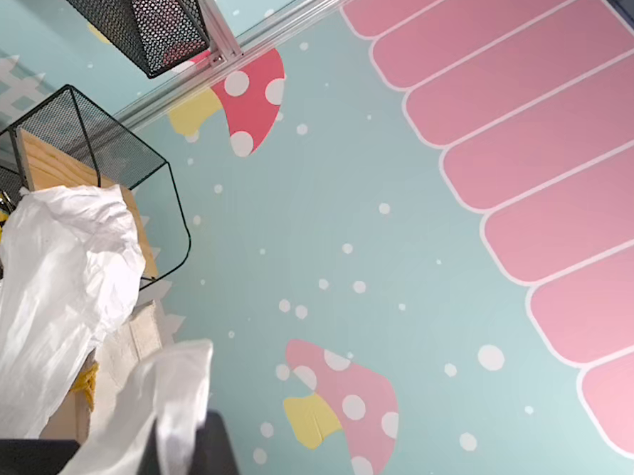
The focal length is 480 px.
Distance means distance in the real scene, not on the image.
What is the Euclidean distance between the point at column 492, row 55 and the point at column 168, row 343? About 0.674 m apart.
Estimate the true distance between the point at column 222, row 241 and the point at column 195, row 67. My estimate is 0.302 m.
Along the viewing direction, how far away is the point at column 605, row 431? I'd say 0.745 m.
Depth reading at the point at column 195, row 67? 0.826 m or so.
